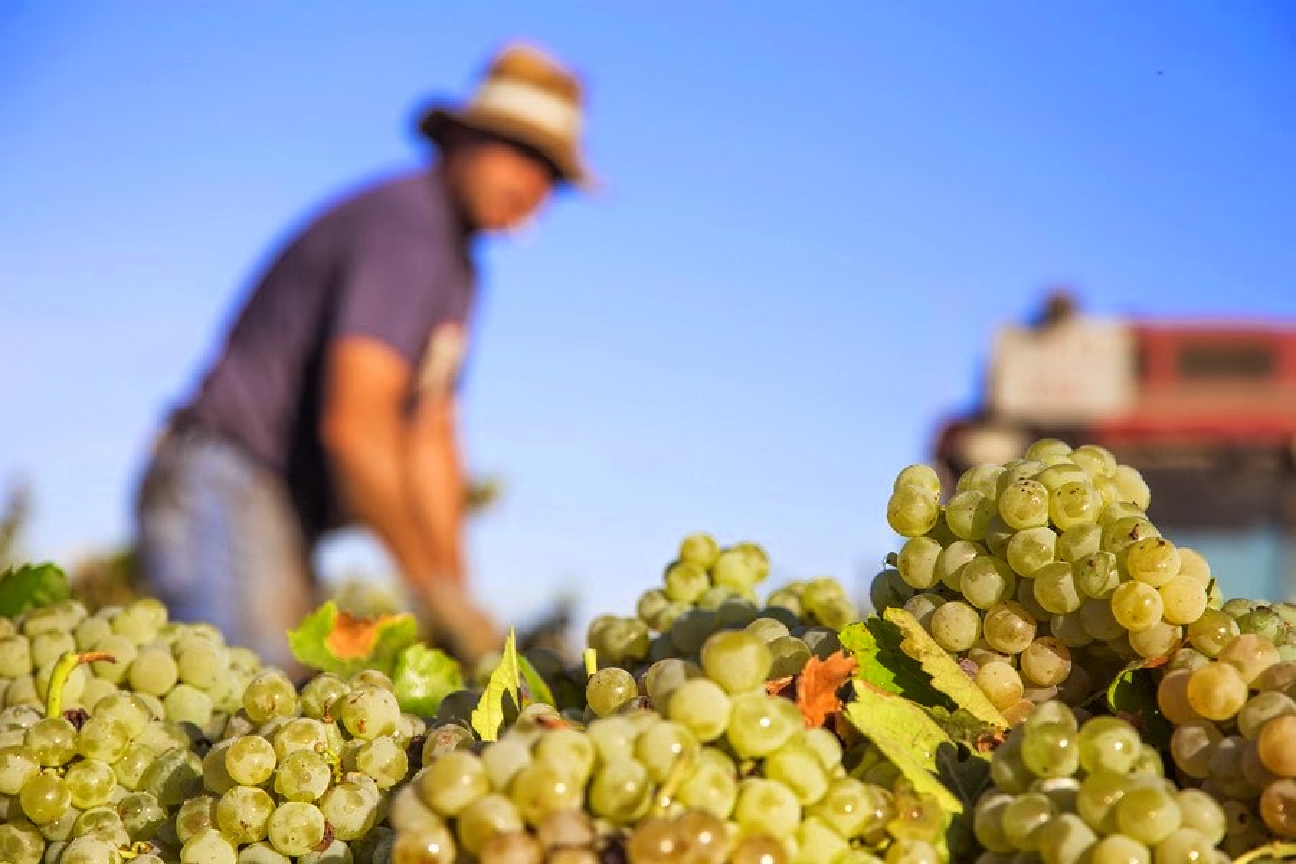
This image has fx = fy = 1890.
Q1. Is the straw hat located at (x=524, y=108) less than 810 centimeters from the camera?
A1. yep

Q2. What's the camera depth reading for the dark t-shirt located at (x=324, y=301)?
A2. approx. 317 centimeters

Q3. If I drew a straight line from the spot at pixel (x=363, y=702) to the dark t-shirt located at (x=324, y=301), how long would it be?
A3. approx. 169 centimeters

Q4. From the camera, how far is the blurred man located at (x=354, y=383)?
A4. approx. 309 centimeters

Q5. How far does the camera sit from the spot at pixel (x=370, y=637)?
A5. approx. 171 centimeters

